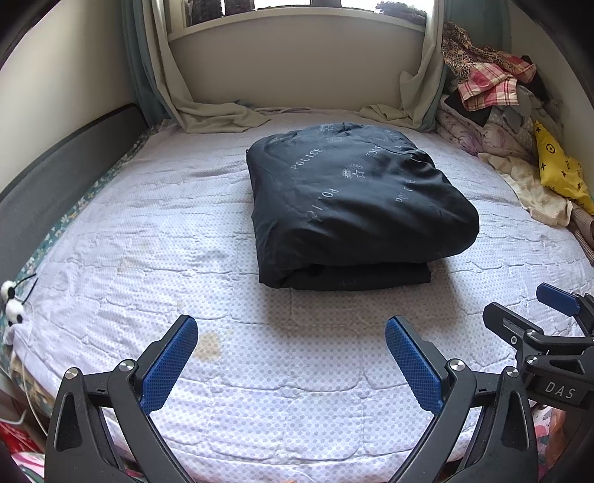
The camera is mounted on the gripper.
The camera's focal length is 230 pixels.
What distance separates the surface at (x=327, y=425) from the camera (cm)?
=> 15.4 centimeters.
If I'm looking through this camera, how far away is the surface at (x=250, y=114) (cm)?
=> 80.2 centimeters.
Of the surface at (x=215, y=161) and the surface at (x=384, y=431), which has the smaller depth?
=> The surface at (x=384, y=431).
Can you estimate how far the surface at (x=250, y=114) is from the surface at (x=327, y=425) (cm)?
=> 98.2 centimeters.
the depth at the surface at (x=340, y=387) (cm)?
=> 17.9 centimeters.
